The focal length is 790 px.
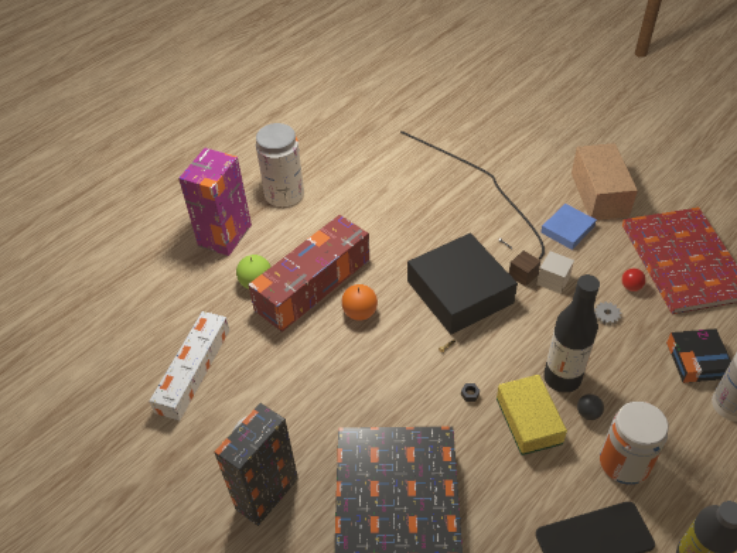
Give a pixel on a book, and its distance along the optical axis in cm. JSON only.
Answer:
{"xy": [688, 260], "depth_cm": 139.0}

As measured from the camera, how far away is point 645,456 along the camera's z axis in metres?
1.067

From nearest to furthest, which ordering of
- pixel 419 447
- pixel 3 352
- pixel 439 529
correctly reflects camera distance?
1. pixel 439 529
2. pixel 419 447
3. pixel 3 352

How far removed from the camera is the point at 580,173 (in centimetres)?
151.0

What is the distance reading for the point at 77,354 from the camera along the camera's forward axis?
1.320m

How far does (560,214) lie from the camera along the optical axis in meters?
1.468

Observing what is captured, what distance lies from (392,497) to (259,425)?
20.9 cm

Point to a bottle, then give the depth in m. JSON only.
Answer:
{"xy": [573, 338], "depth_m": 1.137}

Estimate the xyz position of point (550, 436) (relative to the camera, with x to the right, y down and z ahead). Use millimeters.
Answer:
(265, 232, 1149)

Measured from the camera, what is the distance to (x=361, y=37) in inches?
74.93

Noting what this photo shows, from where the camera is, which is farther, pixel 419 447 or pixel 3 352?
pixel 3 352

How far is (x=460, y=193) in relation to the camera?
154.3 cm

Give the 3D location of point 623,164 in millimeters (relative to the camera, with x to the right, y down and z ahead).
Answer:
(473, -208, 1479)

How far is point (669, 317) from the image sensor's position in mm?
1330

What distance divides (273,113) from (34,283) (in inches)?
24.15

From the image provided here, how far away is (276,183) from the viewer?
4.852 feet

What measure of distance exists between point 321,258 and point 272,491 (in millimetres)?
416

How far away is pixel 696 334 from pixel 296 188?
749 millimetres

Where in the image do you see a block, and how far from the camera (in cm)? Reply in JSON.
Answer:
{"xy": [555, 272], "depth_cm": 134.5}

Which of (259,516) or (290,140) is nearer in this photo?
(259,516)
